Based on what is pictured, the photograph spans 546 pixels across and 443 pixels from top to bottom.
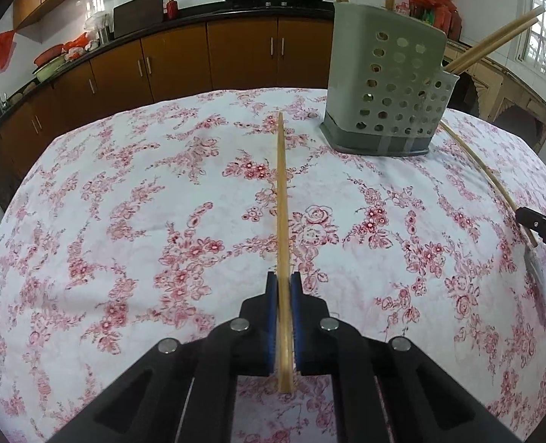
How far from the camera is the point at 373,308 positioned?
12.2 cm

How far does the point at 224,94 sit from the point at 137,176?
0.622 feet

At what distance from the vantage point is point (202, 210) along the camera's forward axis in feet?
0.549

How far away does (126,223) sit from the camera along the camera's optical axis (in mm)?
160

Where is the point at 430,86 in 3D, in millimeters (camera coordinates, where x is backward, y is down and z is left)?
(-151, -125, -143)

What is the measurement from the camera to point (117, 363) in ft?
0.316

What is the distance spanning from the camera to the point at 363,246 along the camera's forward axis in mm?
149

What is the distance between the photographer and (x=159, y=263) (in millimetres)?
140

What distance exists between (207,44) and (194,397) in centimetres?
139.3

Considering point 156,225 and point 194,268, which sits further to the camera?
point 156,225

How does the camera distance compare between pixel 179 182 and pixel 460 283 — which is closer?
pixel 460 283

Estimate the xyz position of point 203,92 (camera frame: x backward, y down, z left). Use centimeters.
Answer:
(-119.1, -76.6, 42.0)

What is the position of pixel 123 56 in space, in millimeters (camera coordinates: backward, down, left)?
(-867, -938, 872)

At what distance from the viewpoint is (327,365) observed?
0.201 ft

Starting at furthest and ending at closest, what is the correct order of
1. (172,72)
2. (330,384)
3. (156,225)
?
(172,72), (156,225), (330,384)

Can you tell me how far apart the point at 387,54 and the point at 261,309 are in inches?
7.73

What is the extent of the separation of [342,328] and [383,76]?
18.7cm

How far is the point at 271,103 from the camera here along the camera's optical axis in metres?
0.280

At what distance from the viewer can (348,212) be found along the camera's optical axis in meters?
0.167

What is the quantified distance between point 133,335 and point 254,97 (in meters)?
0.310

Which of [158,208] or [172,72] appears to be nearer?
[158,208]

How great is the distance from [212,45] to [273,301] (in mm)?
1358

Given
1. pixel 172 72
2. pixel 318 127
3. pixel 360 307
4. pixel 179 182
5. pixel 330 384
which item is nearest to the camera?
pixel 330 384
